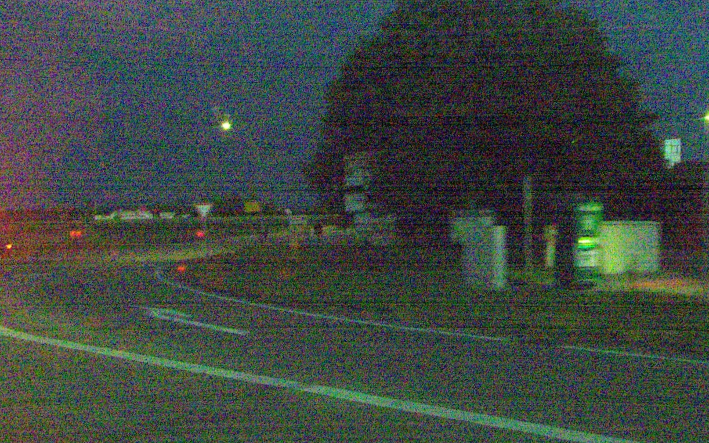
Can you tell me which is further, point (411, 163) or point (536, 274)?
point (411, 163)

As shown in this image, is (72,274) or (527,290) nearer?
(527,290)

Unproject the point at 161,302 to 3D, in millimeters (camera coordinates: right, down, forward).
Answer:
(-4359, 1773, 13008)

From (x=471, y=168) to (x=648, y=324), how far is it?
53.1ft

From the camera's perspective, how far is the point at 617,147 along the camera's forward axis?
22893 mm

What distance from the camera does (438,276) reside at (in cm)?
1835

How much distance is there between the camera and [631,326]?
9153 mm

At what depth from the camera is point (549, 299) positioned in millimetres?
12093

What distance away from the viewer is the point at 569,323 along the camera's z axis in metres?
9.09

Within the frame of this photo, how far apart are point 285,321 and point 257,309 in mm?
1930

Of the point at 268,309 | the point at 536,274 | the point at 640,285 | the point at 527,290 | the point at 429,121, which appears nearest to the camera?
the point at 268,309

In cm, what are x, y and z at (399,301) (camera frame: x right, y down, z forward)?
(96, 161, 1195)

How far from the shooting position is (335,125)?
1249 inches

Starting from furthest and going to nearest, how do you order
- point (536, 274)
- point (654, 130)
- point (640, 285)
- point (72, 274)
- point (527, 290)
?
point (654, 130) > point (72, 274) > point (536, 274) > point (640, 285) > point (527, 290)

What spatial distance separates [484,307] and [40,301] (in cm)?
991

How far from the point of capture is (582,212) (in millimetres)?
13827

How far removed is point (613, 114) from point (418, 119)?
756cm

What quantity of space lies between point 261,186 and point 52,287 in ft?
63.4

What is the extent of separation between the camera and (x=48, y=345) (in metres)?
8.08

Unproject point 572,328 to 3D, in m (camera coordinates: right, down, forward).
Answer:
(3.40, 1.61, 8.69)

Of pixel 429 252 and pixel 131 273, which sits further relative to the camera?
pixel 429 252

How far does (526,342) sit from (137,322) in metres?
6.73

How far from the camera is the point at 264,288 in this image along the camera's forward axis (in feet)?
49.6
